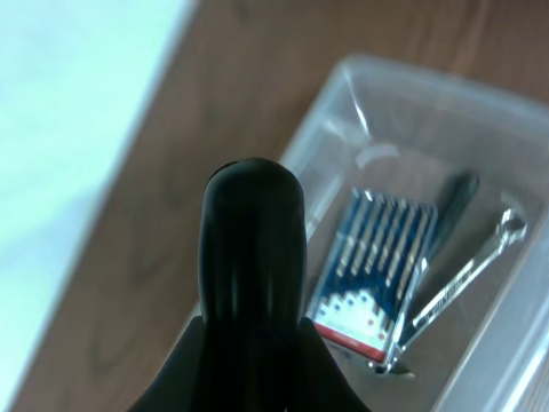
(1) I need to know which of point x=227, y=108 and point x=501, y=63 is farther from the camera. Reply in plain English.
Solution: I'd go with point x=227, y=108.
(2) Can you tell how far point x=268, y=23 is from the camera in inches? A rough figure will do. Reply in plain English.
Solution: I'd estimate 17 inches.
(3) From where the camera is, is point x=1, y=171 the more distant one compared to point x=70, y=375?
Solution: Nope
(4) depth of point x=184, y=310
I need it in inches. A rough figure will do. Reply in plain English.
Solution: Maybe 15 inches.
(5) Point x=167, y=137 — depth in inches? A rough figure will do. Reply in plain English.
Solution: Its depth is about 17 inches.
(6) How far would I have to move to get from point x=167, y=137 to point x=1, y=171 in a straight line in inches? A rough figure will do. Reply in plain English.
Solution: Somewhere around 7 inches.
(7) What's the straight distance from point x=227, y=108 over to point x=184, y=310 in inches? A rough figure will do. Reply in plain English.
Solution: It comes to 9 inches.
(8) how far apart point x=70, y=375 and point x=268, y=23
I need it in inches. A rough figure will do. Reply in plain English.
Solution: I'd say 18 inches.
